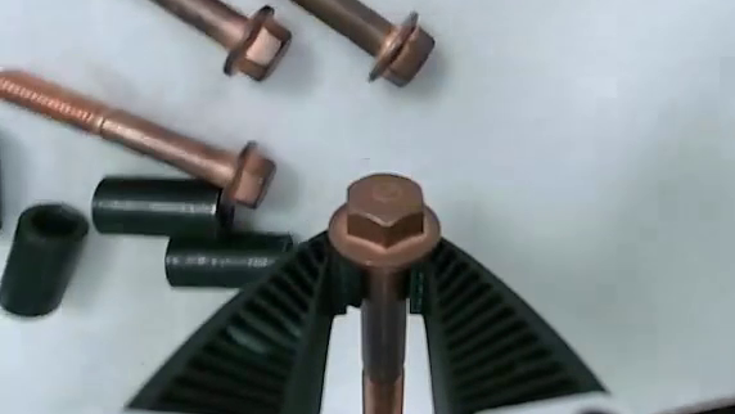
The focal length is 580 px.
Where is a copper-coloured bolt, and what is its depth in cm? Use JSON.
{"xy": [401, 46], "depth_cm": 14.4}
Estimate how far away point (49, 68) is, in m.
0.161
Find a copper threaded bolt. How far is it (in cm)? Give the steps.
Pixel: (244, 172)
Edge pixels: (15, 71), (269, 183)
Apparent size = √((269 - 15)² + (183 - 71)²) = 278 px
Actual size ≈ 7.6 cm
Depth = focal length × actual size / apparent size = 580 × 7.6 / 278 = 15.9 cm
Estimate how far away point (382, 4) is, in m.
0.153
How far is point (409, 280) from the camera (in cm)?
11.9
